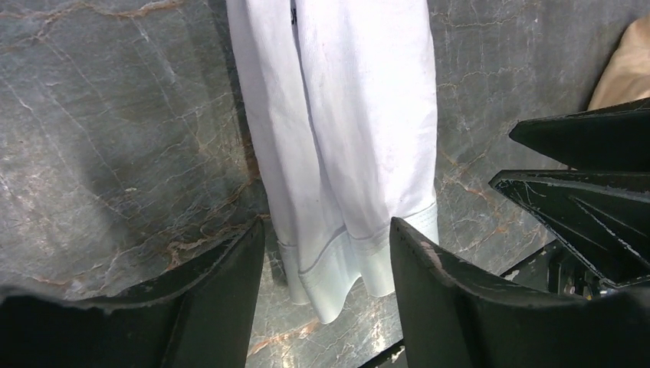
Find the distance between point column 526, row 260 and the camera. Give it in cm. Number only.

29.2

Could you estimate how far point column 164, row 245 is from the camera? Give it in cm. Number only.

13.3

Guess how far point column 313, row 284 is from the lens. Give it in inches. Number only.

5.6

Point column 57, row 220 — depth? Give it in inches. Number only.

4.5

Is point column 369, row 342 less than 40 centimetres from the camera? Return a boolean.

True

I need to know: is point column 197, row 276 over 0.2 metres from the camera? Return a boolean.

False

